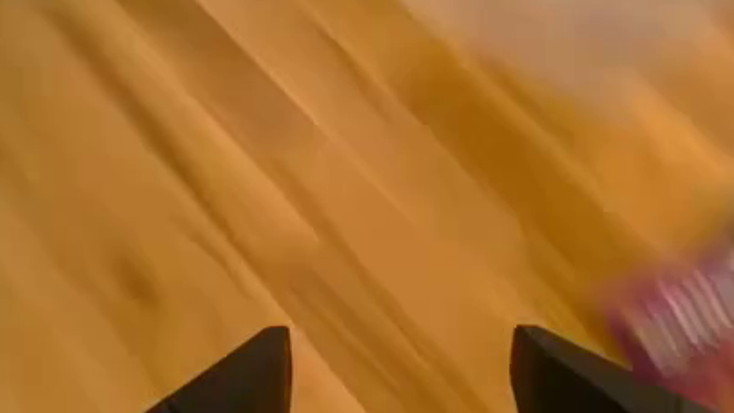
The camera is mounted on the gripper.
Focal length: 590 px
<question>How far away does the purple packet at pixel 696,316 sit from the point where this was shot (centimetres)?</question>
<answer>It's about 27.9 centimetres away.</answer>
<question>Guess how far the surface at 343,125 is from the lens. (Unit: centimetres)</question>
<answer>It's 34.7 centimetres away.</answer>
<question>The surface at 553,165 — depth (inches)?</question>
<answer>Around 12.2 inches.</answer>
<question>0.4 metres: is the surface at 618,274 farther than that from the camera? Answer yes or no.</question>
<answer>no</answer>
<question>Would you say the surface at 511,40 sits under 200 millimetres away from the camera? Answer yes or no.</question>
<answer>no</answer>
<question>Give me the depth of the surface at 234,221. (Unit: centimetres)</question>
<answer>Somewhere near 35.6 centimetres.</answer>
